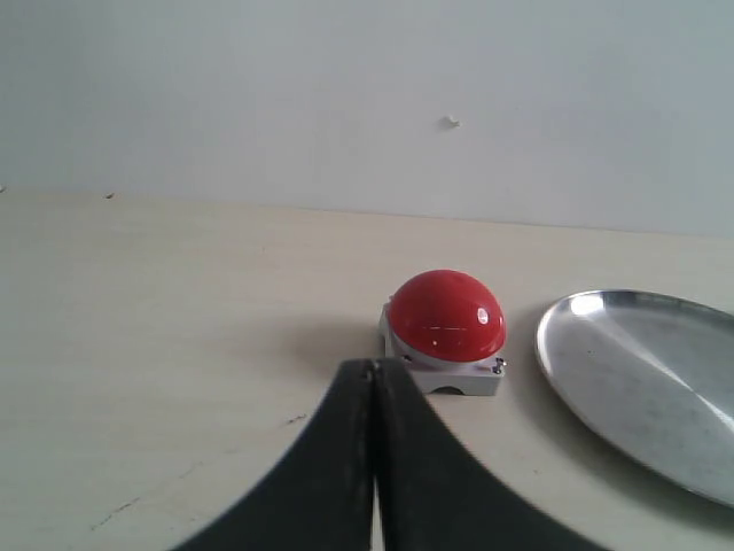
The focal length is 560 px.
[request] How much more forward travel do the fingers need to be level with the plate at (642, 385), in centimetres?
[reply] about 27.7 centimetres
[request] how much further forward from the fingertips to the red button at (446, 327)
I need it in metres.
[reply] about 0.245 metres
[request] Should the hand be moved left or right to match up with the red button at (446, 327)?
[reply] right
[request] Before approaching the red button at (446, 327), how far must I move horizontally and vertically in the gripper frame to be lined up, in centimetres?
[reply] right by 5.5 centimetres, down by 11.5 centimetres
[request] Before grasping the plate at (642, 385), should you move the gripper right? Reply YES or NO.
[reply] YES
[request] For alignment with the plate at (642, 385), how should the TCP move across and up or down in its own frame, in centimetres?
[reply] right by 21.4 centimetres, down by 18.1 centimetres
